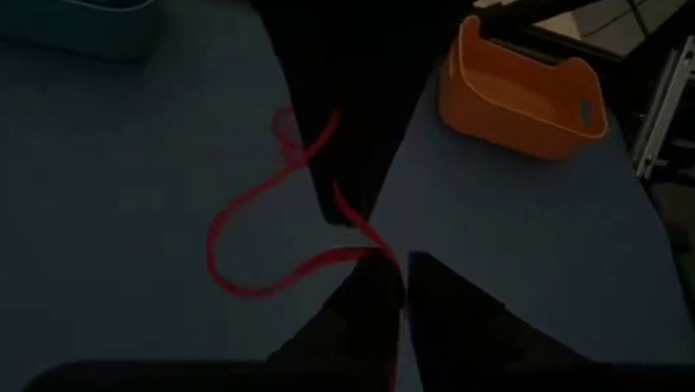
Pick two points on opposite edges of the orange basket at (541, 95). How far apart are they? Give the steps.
True size ≈ 16.1 cm
Edge pixels: (445, 65), (606, 131)
Size in pixels = √((606 - 445)² + (131 - 65)²) = 174 px
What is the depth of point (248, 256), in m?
0.30
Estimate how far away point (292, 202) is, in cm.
32.7
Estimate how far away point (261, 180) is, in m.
0.33
